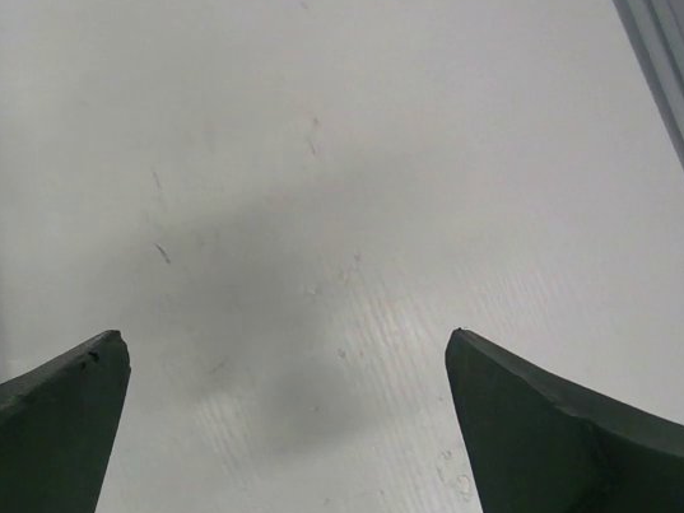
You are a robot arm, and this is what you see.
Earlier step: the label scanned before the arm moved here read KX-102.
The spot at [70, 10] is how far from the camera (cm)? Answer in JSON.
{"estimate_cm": 30.2}
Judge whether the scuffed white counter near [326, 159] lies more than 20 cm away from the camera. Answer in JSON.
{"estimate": true}
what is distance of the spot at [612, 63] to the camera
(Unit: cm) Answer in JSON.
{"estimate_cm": 33.3}
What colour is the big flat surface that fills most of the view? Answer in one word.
White
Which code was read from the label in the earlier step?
The label scanned earlier read KX-102.
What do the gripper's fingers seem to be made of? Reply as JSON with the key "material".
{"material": "rubber or plastic"}
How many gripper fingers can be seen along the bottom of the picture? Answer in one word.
Two
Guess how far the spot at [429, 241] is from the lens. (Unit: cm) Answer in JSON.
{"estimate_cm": 30.8}
